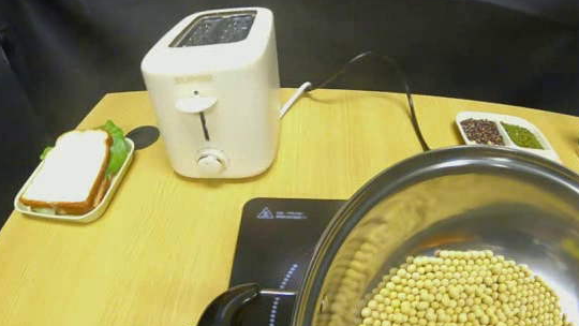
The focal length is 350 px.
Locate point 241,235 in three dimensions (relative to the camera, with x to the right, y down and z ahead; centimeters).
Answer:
(-3.7, 6.5, 26.3)

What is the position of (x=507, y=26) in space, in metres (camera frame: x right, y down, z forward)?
(0.410, -0.298, 0.500)

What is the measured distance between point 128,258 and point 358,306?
0.719 ft

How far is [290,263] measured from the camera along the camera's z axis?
241 millimetres

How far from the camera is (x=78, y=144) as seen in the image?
0.355 metres

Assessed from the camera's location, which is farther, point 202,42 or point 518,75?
point 518,75

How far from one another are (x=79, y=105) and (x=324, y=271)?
671 mm

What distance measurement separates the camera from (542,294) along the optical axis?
0.612 ft

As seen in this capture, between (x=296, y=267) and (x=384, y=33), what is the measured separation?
0.480m

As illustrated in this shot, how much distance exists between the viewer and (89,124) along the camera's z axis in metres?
0.479

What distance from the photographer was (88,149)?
34.9 centimetres

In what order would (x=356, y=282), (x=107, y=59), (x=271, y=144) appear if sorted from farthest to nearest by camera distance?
(x=107, y=59) → (x=271, y=144) → (x=356, y=282)

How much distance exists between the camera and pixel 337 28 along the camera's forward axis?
534 millimetres

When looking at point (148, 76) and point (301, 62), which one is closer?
point (148, 76)

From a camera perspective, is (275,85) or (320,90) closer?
(275,85)

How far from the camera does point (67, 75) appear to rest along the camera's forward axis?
0.556 metres

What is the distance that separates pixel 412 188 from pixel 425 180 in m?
0.010

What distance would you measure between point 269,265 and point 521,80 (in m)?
0.662

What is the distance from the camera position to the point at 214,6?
500 mm

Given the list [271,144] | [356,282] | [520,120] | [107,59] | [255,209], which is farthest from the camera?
[107,59]

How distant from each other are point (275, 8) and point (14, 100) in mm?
547

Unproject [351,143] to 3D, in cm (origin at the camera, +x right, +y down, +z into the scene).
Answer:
(7.9, -2.9, 43.2)

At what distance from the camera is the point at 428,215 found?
21.1 cm
